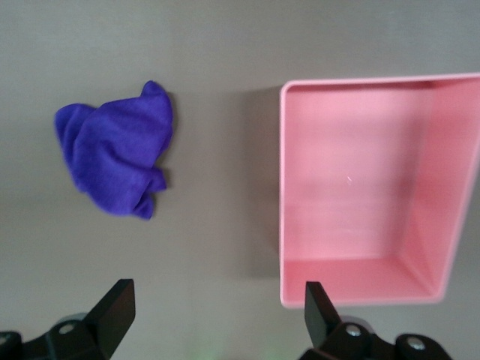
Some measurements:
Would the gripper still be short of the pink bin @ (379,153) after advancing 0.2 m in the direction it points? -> Yes
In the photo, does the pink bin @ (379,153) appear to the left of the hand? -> No
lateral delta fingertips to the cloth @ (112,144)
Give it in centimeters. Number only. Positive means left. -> +17.6
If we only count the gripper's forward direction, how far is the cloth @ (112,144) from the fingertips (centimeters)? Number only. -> 27.3
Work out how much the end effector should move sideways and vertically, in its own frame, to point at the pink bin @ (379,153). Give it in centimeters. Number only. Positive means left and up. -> [-22.5, +6.9]
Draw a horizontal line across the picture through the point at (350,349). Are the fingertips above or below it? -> Above
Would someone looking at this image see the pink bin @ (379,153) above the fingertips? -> Yes
